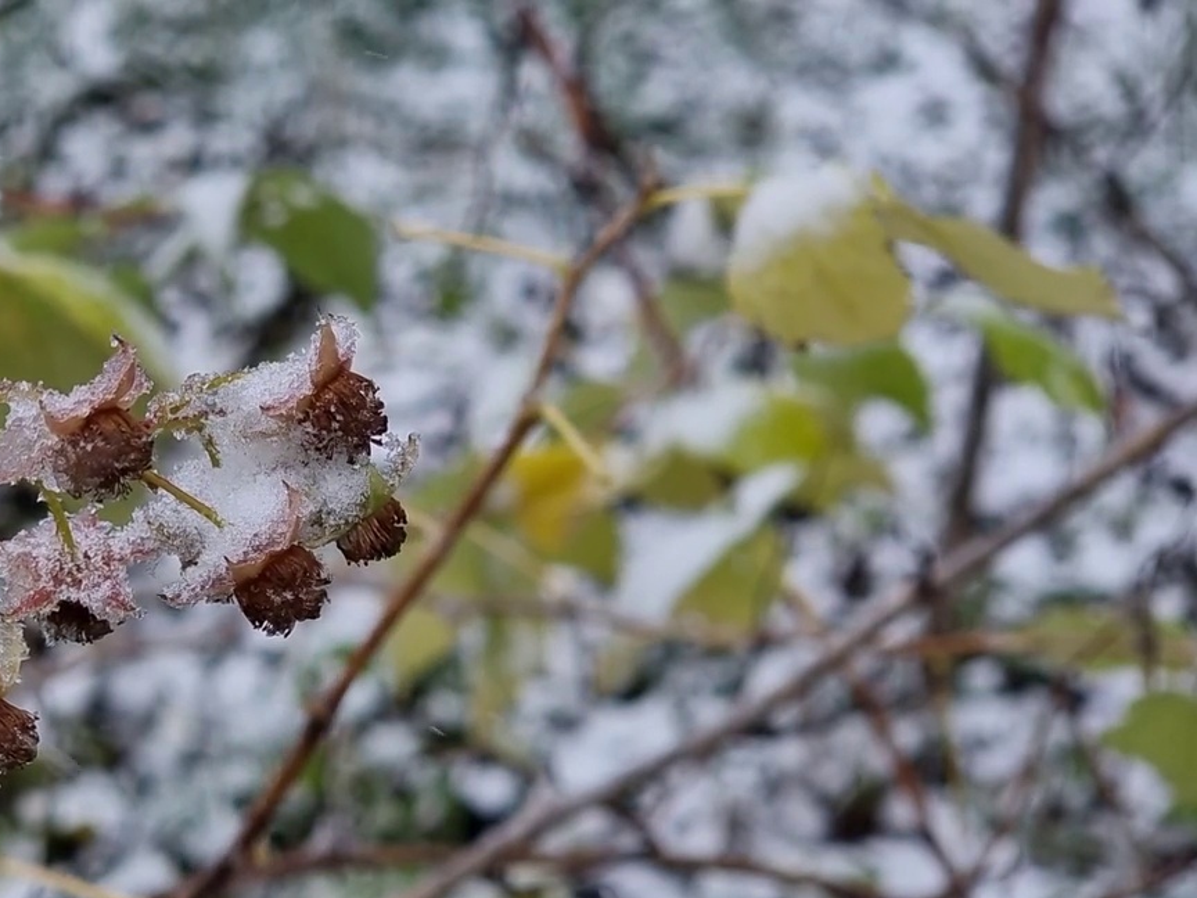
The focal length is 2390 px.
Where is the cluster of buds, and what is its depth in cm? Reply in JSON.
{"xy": [211, 499], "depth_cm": 22.3}
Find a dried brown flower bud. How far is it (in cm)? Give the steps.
Pixel: (340, 402)
Edges: (323, 322), (349, 460)
Size in pixels = √((349 - 323)² + (460 - 322)²) = 140 px
Actual size ≈ 1.3 cm
Depth = focal length × actual size / size in pixels = 2390 × 1.3 / 140 = 22.2 cm
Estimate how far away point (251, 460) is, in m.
0.223
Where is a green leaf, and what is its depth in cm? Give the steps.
Pixel: (999, 261)
Edges: (879, 208), (1121, 316)
Size in pixels = √((1121 - 879)² + (316 - 208)²) = 265 px
Actual size ≈ 3.9 cm
Depth = focal length × actual size / size in pixels = 2390 × 3.9 / 265 = 35.2 cm
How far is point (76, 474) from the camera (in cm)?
20.8
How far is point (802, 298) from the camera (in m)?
0.348
